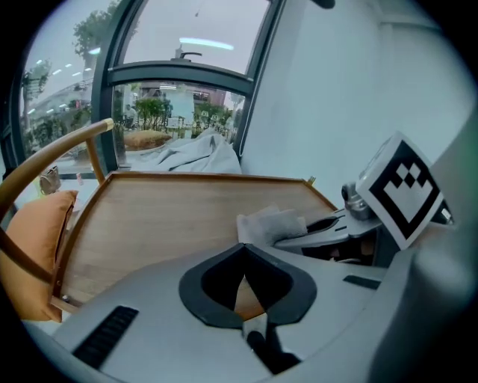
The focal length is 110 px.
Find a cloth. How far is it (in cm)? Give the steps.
Location: (269, 225)
Endpoints: (237, 236), (301, 216)
Span in the image = sqrt((301 - 237)**2 + (236 - 216)**2) = 67 px
Physical span ~ 9.8 cm
Distance = focal length * physical span / span in the image = 110 * 9.8 / 67 = 16.1 cm
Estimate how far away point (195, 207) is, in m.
0.202
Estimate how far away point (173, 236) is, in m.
0.148
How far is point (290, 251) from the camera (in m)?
0.120
